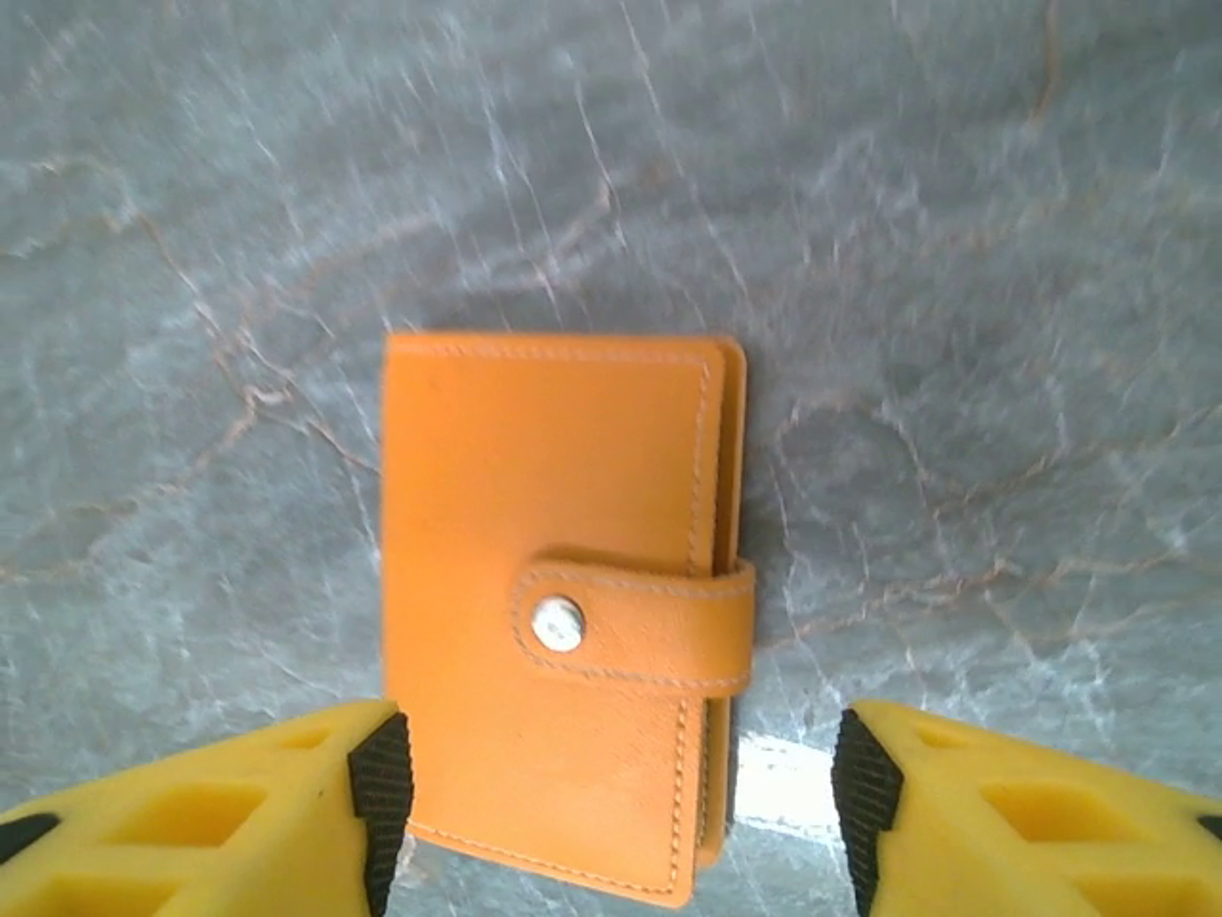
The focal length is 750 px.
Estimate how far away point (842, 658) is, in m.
0.140
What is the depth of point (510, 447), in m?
0.144
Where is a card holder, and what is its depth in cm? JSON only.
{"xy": [569, 616], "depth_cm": 13.5}
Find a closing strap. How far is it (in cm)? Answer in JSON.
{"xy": [663, 635], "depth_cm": 13.0}
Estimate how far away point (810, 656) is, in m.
0.142
